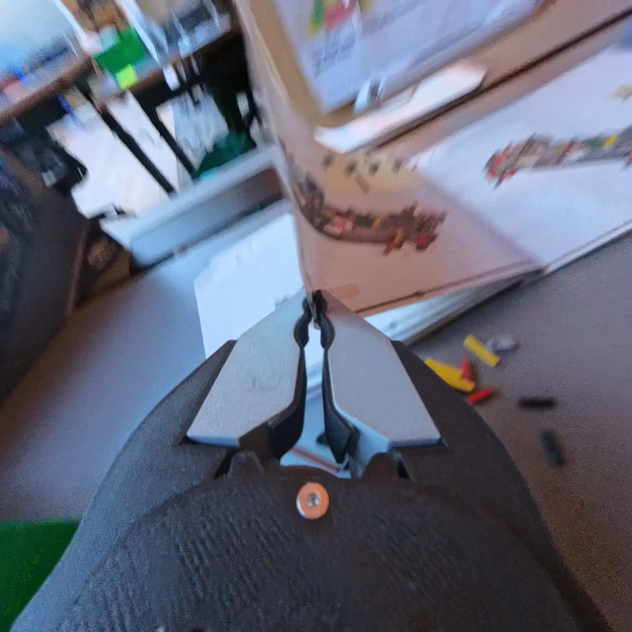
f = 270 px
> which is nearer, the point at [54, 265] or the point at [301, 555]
the point at [301, 555]
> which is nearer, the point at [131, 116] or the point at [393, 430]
the point at [393, 430]
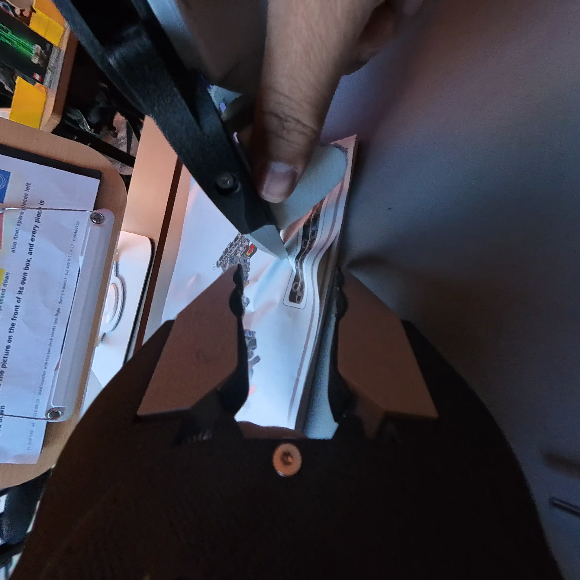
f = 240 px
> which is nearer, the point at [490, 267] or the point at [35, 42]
the point at [490, 267]
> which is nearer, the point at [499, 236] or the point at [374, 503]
the point at [374, 503]
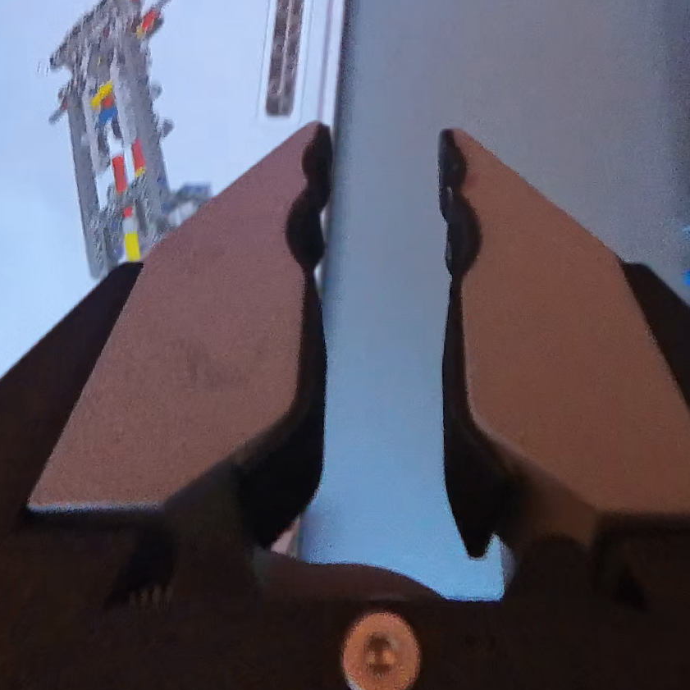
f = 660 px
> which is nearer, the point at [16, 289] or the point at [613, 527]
the point at [613, 527]
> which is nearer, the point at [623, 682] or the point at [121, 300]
the point at [623, 682]
